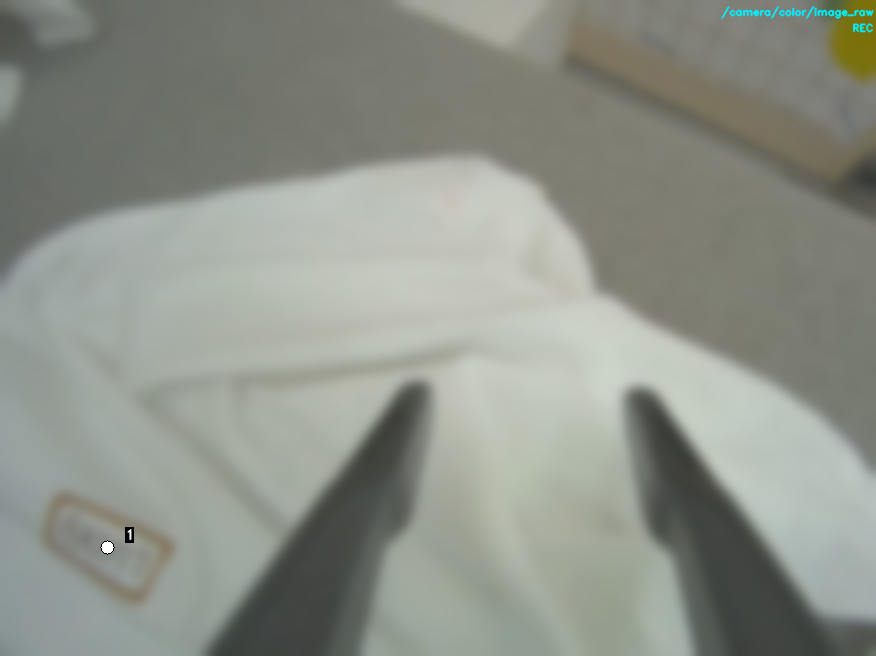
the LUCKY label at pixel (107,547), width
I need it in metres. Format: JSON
{"result_m": 0.022}
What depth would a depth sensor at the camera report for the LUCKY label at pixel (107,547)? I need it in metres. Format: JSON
{"result_m": 0.165}
